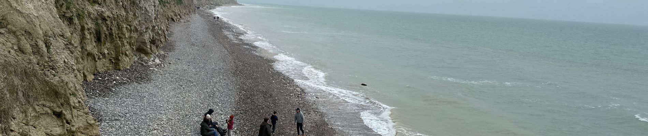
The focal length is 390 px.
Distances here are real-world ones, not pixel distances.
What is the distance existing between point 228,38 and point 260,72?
20.7 meters

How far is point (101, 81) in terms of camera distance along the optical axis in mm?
18094

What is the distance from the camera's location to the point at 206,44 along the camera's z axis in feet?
123

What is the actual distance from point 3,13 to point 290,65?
1039 inches

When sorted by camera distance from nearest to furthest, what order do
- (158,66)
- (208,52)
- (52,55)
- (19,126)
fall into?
(19,126)
(52,55)
(158,66)
(208,52)

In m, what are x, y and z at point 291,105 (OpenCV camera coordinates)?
(-1.82, 2.09, 21.69)

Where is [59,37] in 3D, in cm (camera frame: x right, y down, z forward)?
(-829, -96, 1226)

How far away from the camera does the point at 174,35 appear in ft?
126

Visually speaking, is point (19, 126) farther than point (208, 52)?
No

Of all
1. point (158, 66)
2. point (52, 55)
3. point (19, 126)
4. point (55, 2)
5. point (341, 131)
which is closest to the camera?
point (19, 126)

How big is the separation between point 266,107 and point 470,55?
3883 cm

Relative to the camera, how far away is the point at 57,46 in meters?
11.7

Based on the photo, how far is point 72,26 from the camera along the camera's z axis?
656 inches

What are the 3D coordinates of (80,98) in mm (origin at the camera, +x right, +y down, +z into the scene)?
(-7165, 899, 11523)

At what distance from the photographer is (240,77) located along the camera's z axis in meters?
26.0

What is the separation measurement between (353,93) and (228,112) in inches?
441

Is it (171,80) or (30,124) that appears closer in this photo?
(30,124)

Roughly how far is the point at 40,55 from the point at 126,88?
8080mm

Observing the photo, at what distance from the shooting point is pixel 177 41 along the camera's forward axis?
3509 cm

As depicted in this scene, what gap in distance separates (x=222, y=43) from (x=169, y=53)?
12364 mm

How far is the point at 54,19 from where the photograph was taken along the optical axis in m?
12.6

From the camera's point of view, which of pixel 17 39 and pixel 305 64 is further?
pixel 305 64

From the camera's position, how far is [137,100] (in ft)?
55.1
